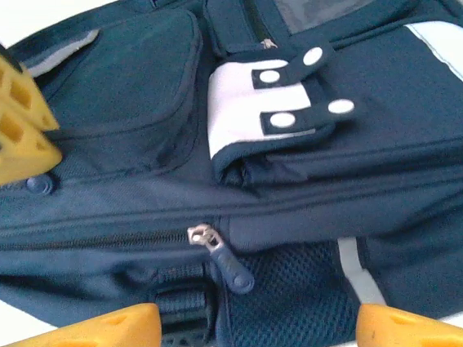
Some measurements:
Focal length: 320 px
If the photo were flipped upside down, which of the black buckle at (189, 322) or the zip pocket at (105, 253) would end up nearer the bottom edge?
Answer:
The zip pocket.
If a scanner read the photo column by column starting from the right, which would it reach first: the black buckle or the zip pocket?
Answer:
The black buckle.
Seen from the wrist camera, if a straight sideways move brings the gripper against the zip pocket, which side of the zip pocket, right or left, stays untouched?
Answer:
Left.
